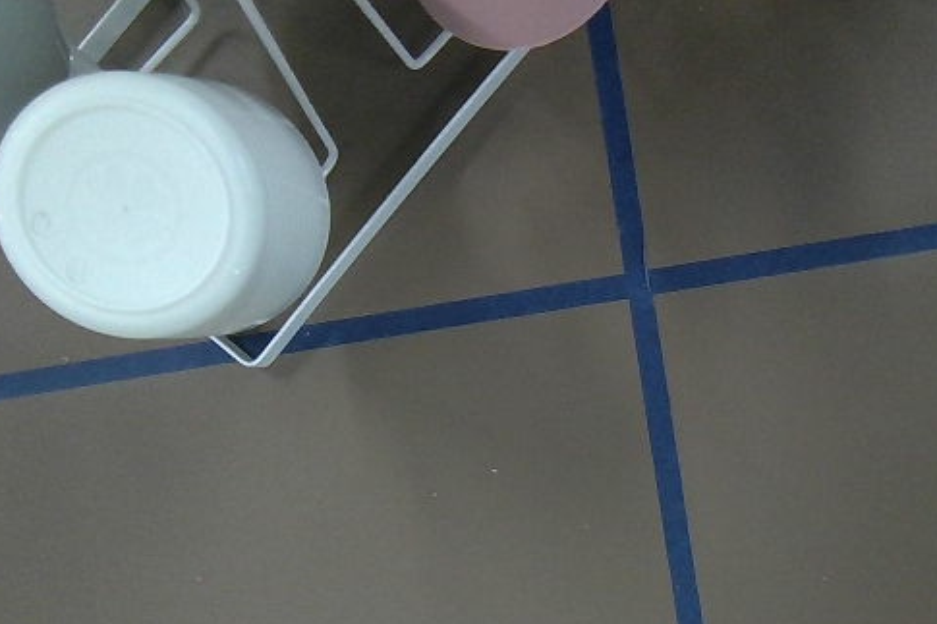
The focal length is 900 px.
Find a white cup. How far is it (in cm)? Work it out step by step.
Position in the image: (163, 209)
Edges: (160, 74), (160, 337)
Size in pixels = 337 - 74 = 263 px
Real size ≈ 5.6 cm
Depth = focal length * real size / size in pixels = 900 * 5.6 / 263 = 19.2 cm
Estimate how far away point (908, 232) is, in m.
0.345
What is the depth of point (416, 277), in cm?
35.2
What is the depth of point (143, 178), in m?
0.191
